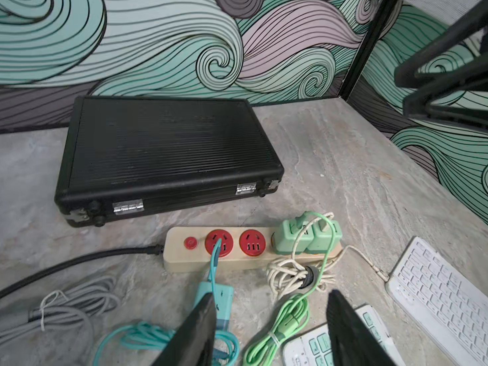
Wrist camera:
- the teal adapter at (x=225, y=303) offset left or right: 5.2 cm left.
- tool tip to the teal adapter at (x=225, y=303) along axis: 9.8 cm.
